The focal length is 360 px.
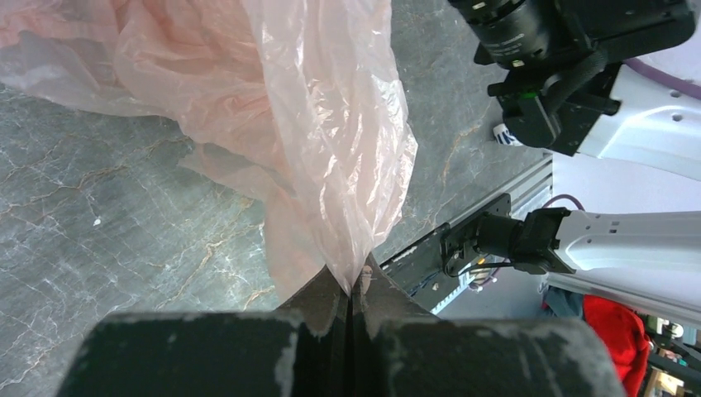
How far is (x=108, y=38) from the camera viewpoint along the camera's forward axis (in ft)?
0.747

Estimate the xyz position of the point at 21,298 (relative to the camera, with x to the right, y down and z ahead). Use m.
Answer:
(-0.209, 0.062, 0.222)

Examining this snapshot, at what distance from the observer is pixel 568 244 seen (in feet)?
1.411

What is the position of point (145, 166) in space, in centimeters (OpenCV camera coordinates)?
(-15.2, -2.4, 25.6)

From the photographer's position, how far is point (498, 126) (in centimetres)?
56.4

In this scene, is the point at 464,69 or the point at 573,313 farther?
the point at 573,313

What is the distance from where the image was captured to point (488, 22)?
0.229 m

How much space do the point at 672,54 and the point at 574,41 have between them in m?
0.071

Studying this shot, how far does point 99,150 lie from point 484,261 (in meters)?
0.560

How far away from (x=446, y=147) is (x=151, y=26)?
1.229 feet

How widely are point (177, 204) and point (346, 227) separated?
0.212m

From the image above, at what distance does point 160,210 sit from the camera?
0.267 meters

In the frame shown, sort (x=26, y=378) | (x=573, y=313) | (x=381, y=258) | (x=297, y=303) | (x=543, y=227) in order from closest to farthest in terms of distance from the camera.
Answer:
(x=297, y=303) → (x=26, y=378) → (x=381, y=258) → (x=543, y=227) → (x=573, y=313)

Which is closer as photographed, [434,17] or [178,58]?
[178,58]

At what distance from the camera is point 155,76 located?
0.745ft

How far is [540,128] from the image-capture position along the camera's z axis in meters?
0.266

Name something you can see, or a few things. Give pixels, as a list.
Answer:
- film [331, 125]

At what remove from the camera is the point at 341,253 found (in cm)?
10.5
